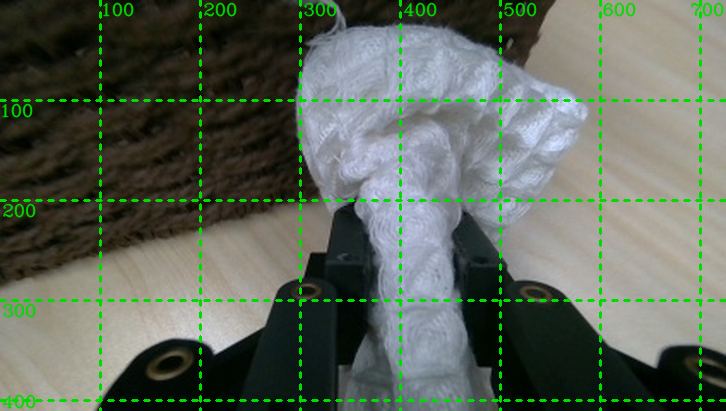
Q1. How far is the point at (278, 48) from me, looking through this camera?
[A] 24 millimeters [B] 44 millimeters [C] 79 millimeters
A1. C

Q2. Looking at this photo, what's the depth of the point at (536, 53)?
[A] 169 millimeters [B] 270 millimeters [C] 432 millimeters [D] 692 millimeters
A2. A

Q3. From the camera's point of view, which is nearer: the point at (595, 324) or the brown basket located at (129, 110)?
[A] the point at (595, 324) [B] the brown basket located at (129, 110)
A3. B

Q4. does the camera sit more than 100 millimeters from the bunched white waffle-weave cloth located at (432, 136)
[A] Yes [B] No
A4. B

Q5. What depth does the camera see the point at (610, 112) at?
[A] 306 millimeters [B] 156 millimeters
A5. B

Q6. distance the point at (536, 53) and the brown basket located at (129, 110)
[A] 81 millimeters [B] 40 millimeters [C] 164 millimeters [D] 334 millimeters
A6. C

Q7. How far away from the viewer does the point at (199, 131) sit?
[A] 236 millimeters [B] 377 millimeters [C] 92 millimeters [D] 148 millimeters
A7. C

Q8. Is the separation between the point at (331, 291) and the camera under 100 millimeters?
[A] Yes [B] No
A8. A

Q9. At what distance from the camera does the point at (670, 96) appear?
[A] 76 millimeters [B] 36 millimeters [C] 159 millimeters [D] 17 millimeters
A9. C

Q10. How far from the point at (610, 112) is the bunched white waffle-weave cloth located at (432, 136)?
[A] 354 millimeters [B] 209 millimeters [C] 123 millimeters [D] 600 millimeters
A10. C

